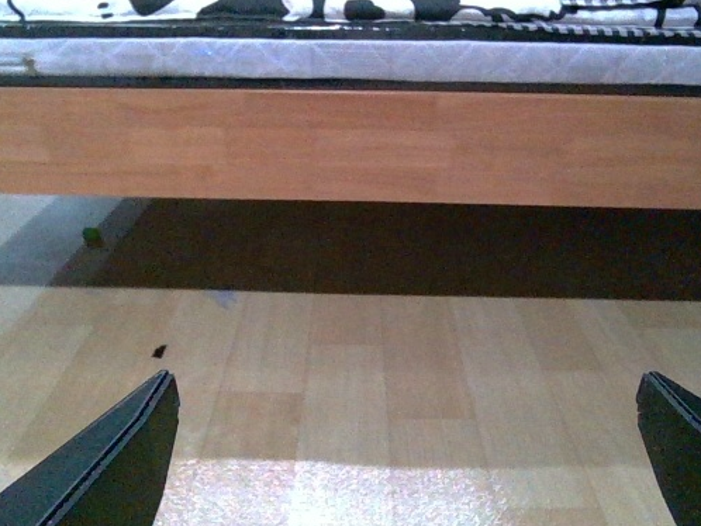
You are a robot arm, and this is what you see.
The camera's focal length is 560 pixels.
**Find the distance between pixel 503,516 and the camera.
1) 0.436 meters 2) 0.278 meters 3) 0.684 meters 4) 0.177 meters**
3)

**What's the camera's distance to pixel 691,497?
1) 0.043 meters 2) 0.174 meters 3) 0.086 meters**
3)

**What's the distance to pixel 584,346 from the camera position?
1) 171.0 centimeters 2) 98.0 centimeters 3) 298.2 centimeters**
2)

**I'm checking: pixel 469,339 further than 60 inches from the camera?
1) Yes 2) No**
2)

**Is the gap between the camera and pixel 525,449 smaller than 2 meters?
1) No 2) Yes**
2)

